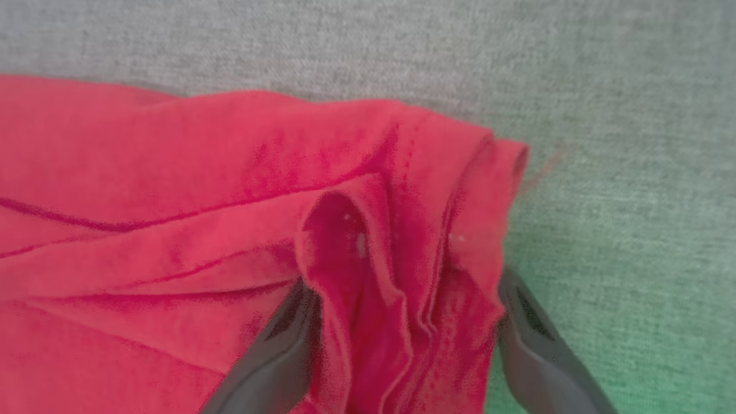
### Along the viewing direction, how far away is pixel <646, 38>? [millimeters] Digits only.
84

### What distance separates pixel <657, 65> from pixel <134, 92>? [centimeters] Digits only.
12.7

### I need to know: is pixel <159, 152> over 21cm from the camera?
no

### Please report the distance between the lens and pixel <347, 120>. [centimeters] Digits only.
9.2

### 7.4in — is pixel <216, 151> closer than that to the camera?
yes

